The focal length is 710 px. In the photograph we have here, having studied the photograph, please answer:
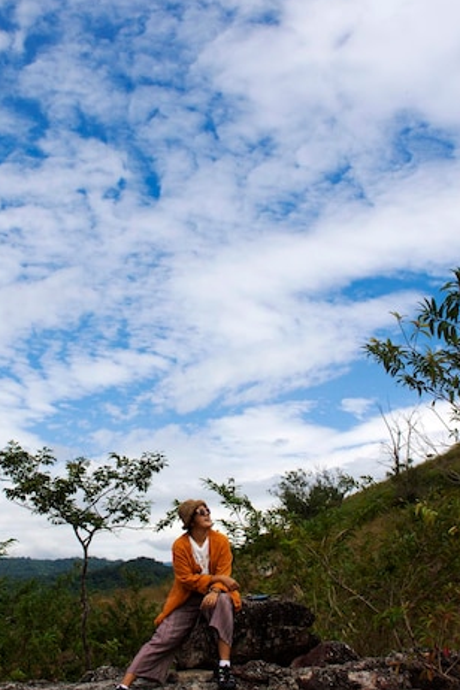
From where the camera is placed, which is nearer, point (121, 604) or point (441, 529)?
point (441, 529)

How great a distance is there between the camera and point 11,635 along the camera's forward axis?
8.66 meters

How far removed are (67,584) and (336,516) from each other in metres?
4.49

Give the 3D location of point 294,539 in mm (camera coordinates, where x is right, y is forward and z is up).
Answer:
(641, 6998, -1937)

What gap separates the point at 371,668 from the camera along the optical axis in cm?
593

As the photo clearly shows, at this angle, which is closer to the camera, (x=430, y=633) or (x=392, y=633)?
(x=430, y=633)

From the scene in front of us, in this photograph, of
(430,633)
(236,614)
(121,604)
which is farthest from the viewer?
(121,604)

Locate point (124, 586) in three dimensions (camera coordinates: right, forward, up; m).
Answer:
(-1.63, 10.82, -3.75)

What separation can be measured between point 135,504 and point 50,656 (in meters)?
2.51

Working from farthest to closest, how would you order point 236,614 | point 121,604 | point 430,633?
point 121,604, point 236,614, point 430,633

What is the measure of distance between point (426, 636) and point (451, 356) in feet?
7.29

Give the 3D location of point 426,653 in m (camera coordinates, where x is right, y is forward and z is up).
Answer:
(1.58, 5.70, -2.49)

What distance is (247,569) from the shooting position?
28.5 ft

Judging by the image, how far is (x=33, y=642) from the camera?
8.52 metres

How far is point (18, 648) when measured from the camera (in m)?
8.76

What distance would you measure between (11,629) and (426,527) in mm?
5387

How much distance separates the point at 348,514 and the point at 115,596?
3812mm

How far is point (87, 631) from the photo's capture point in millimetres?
9611

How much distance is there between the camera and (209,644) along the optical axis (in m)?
6.93

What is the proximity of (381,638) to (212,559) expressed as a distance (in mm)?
2559

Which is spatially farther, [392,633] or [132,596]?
[132,596]

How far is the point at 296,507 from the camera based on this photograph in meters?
18.0

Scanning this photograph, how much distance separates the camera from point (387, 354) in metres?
6.17
